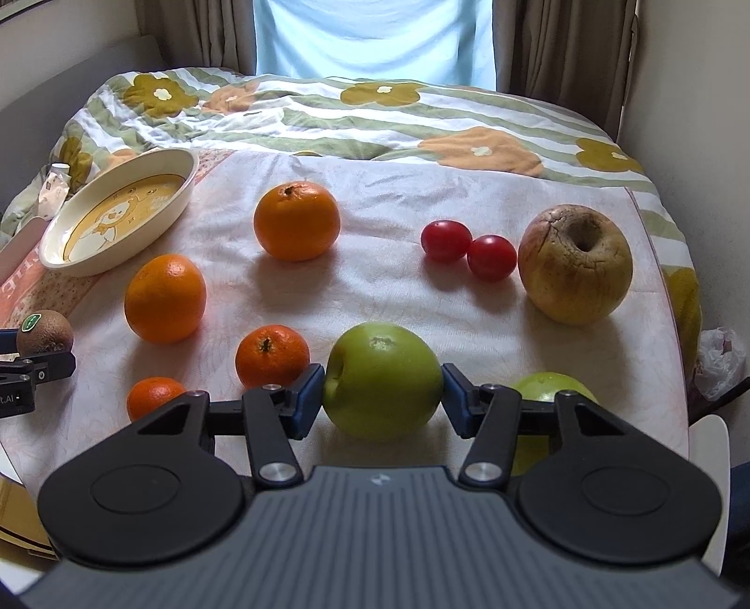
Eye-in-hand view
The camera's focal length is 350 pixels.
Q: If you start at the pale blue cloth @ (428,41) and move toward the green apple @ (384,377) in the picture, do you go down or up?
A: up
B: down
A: B
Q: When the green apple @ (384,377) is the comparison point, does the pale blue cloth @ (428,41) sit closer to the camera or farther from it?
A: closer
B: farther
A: B
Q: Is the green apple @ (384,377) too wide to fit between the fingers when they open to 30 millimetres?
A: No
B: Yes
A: B
